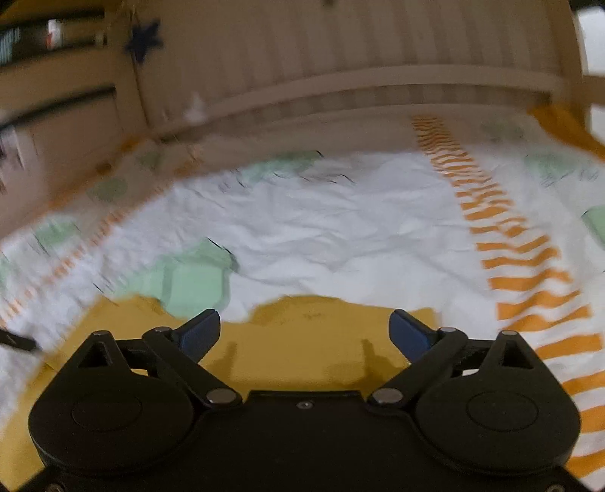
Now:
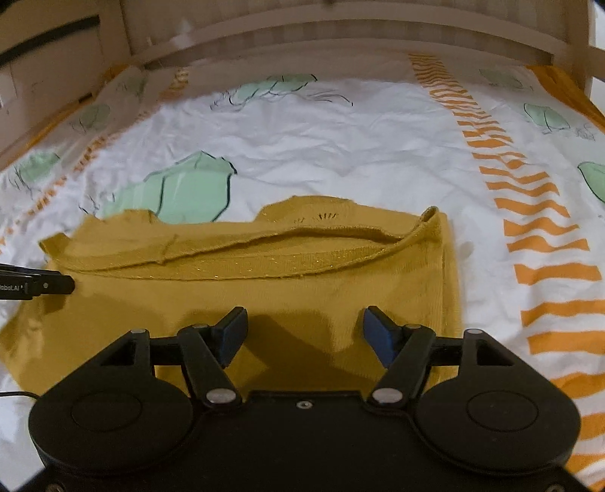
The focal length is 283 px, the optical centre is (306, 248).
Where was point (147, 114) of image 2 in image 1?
[161, 190]
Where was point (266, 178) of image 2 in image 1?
[263, 274]
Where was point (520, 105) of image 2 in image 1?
[522, 158]
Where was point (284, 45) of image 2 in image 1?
[292, 120]
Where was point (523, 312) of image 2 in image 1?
hidden
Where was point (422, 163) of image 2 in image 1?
[415, 249]
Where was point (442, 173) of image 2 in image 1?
[436, 259]
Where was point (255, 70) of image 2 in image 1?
[264, 147]
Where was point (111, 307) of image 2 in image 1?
hidden
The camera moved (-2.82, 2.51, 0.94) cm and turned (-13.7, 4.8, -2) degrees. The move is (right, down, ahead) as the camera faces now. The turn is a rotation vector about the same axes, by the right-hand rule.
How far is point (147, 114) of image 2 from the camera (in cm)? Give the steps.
In image 1: (161, 190)
Lens distortion: too large to triangulate
Estimated depth ≈ 64.4 cm
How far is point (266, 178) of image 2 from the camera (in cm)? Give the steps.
In image 1: (263, 274)
Lens distortion: small
Corrected for the turn = (263, 274) rotated by (13.7, -4.8, 2) degrees = (238, 204)
Shift in x = 238 − 266 = -28 px
Pixels from centre = 238 − 306 = -68 px
Depth = (focal length × move right − pixels from centre × move ahead) / shift = (283 × (-2.82) − (-68) × 0.94) / (-28) = (-798.06 − (-63.92)) / (-28) = -734.14 / (-28) = 26.2 cm
